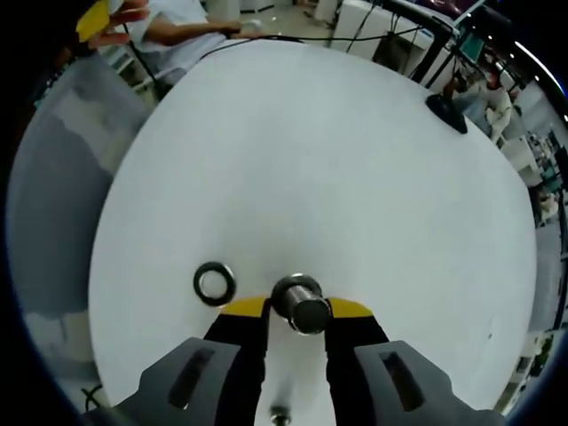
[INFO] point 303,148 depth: 16.6 cm
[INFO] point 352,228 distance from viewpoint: 14.8 cm
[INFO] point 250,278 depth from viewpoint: 13.1 cm
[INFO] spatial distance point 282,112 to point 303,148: 5.3 cm
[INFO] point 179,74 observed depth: 38.5 cm
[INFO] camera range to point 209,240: 13.6 cm
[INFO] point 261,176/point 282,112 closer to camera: point 261,176
